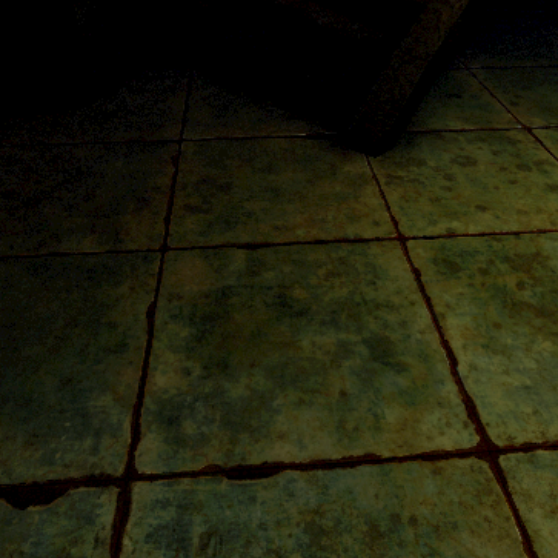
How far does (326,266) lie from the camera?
2.21 metres

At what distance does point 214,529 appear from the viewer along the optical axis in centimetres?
135

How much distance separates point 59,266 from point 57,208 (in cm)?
50

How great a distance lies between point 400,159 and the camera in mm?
2951

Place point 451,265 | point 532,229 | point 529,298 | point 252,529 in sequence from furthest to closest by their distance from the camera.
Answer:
point 532,229 → point 451,265 → point 529,298 → point 252,529

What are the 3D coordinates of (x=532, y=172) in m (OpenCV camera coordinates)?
(1.45, -0.60, 2.82)

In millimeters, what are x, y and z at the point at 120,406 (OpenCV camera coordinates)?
(-536, 437, 1656)

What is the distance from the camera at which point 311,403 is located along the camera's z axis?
1658 millimetres

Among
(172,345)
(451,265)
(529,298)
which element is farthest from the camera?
(451,265)

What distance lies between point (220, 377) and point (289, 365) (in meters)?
0.25

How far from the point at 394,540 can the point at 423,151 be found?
2333mm

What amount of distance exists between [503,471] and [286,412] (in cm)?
69

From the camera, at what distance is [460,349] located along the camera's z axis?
183 cm

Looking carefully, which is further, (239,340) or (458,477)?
(239,340)

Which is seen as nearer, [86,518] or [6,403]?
[86,518]

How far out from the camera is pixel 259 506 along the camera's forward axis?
1394 millimetres

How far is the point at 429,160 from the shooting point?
2.93 meters

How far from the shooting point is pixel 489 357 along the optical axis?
5.92 feet

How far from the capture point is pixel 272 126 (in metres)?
3.29

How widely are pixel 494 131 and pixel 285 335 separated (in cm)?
225

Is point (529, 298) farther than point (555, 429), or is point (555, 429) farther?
point (529, 298)

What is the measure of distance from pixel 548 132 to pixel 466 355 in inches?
83.8

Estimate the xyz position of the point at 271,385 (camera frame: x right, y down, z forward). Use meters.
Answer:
(-0.03, 0.38, 1.72)
